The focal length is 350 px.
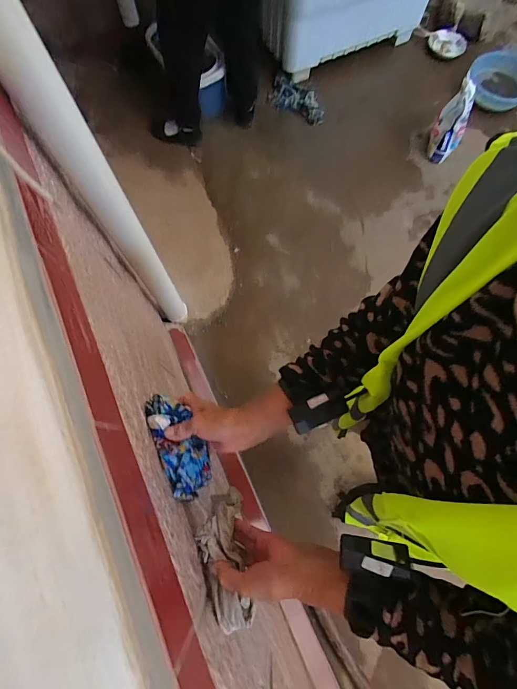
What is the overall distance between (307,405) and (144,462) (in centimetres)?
20.5

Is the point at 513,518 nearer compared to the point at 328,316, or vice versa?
the point at 513,518

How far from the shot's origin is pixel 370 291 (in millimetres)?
1539

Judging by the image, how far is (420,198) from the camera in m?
1.584

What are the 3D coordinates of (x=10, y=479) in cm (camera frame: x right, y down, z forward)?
(-14.9, 8.1, 21.4)

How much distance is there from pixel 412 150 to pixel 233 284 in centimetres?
105.5

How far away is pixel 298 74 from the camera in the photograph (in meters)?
1.741

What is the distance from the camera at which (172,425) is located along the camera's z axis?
0.486 m

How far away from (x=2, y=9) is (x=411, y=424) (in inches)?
25.99

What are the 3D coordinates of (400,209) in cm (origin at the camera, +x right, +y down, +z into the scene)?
(61.7, -58.5, 154.0)

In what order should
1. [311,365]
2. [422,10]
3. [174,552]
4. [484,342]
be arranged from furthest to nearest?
[422,10], [311,365], [174,552], [484,342]

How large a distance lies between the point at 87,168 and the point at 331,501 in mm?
1219

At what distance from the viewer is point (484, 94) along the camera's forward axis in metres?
1.650

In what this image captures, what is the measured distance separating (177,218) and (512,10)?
80.45 inches

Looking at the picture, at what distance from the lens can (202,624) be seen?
0.384 metres

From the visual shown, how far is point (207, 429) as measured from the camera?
1.493ft

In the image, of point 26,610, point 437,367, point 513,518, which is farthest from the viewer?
point 437,367

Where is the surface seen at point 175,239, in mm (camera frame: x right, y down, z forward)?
(-438, -551, 1864)

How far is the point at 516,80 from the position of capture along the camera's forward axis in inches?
64.80

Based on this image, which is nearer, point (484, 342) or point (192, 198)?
point (484, 342)

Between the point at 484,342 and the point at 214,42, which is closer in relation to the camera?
the point at 484,342

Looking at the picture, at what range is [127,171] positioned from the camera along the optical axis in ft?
5.283

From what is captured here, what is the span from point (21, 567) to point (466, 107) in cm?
193.1
